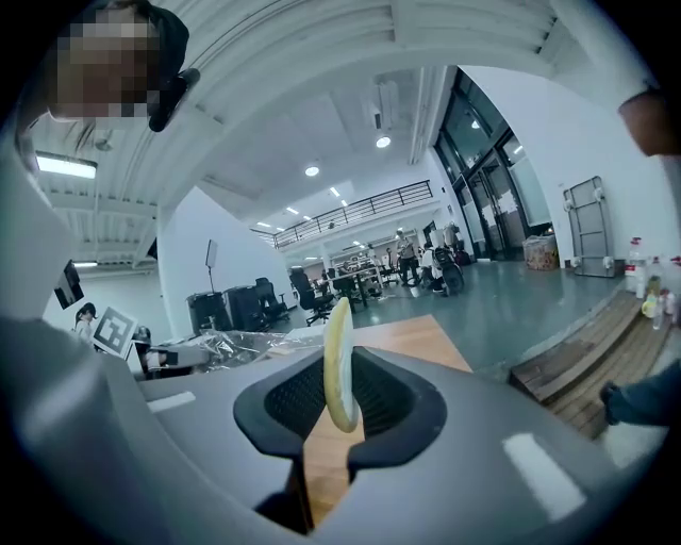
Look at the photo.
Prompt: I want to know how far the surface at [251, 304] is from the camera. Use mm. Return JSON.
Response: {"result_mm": 2769}

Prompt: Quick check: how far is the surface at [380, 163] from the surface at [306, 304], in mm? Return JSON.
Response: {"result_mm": 6193}

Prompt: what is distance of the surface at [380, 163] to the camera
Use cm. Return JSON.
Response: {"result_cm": 577.7}

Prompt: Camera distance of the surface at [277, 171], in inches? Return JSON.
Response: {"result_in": 216.1}

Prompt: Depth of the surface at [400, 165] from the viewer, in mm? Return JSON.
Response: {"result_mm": 5816}

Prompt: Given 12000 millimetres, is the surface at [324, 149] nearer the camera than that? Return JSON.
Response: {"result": true}

